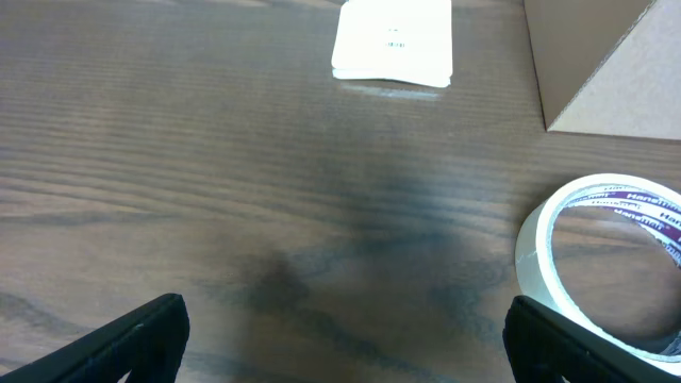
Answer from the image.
> Give me the side offset to the white tape roll at 628,195, measured from the fingertips. (in cm) Roughly is fine. Positive means right.
15
> Is the white tape roll at 628,195 beyond where the jaws end up after a 13 centimetres advance along their pointing direction? Write 1 for yes and 0 for no.
0
